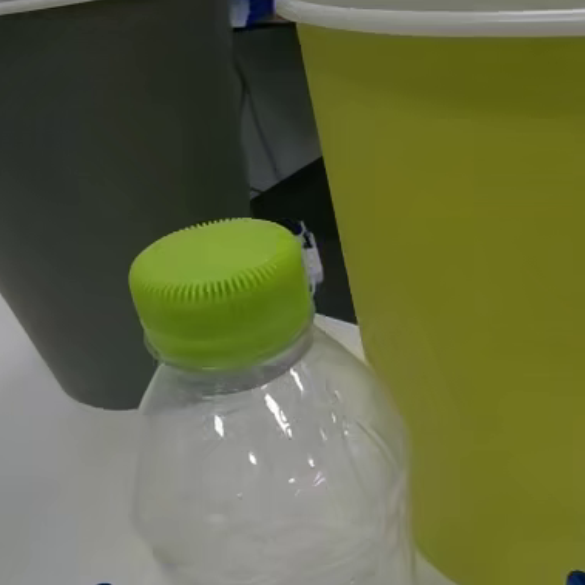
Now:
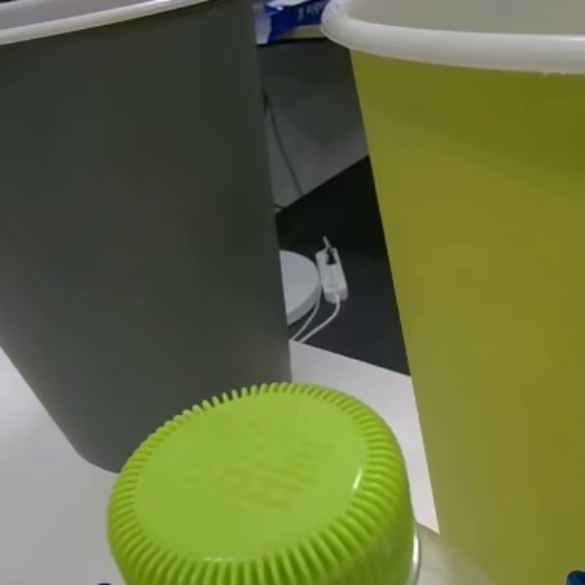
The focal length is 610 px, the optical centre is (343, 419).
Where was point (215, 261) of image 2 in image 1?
[192, 212]
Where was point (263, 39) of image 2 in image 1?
[240, 22]
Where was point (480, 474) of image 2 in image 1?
[397, 357]
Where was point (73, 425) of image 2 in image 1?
[63, 362]
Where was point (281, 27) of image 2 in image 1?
[260, 10]
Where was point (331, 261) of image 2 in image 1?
[307, 245]
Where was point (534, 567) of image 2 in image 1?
[440, 432]
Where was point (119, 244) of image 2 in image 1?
[109, 192]
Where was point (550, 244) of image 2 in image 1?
[419, 155]
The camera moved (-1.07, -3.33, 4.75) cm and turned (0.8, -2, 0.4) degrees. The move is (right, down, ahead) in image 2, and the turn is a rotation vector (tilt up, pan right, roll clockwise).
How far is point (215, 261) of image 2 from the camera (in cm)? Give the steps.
In image 1: (192, 212)
Lens distortion: small
Without the rotation = (192, 212) rotated by (-0.8, 2, -0.4) degrees = (214, 224)
Parallax in y = 224 - 261 = -37 px
Pixels from centre = 224 - 419 = -195 px
Depth = (focal length × move down - pixels from centre × move ahead) / parallax = (610 × (-3.33) - (-195) × 4.75) / (-37) = (-2031.3 - (-926.25)) / (-37) = -1105.05 / (-37) = 29.9 cm
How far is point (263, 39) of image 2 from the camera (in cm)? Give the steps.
In image 1: (240, 22)
Lens distortion: too large to triangulate
Depth ≈ 171.0 cm
